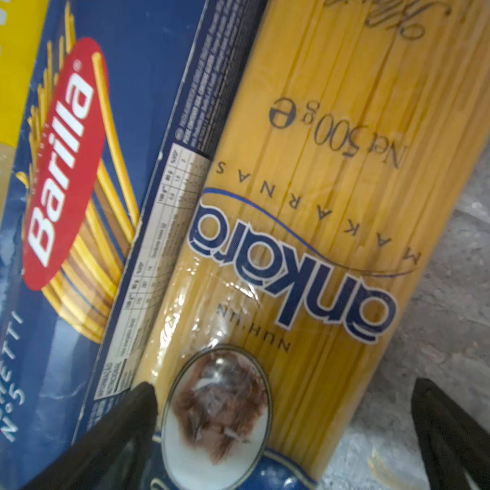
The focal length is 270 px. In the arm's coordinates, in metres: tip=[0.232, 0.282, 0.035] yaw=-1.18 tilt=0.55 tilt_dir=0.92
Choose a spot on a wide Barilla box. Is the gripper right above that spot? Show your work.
Wide Barilla box: at (137, 72)
Where the gripper would land: (277, 396)
Error right in the image ≈ -0.041 m
Error up in the image ≈ 0.100 m
Image right, in the arm's axes = (cos(yaw), sin(yaw)) = (cos(-1.18), sin(-1.18)) = (0.381, -0.925)
Image up, in the arm's axes = (-sin(yaw), cos(yaw)) = (0.925, 0.381)
Move = error right × image right + error up × image up = -0.041 × (0.381, -0.925) + 0.100 × (0.925, 0.381) = (0.077, 0.076) m
Target = tip + move = (0.232, 0.282) + (0.077, 0.076) = (0.309, 0.358) m
Distance to move = √(0.077² + 0.076²) = 0.108 m
Lined up (within 0.02 m)? 0.108 ≥ 0.02, so no
